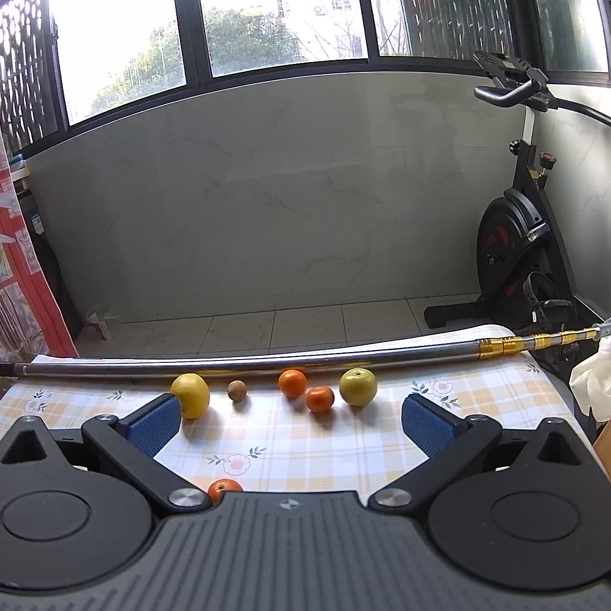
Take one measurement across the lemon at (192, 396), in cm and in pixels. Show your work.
Physical span ≈ 5.8 cm
Edge pixels: (182, 374), (201, 415)
Span in the image = √((201 − 182)² + (415 − 374)²) = 45 px
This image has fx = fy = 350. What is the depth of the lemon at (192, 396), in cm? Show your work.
Distance from the camera = focal length × physical span / span in the image = 350 × 5.8 / 45 = 45.1 cm
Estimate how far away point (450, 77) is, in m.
1.028
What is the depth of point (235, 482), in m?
0.325
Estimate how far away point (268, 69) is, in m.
1.185
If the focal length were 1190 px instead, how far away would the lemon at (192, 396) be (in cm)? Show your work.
Distance from the camera = focal length × physical span / span in the image = 1190 × 5.8 / 45 = 153.4 cm
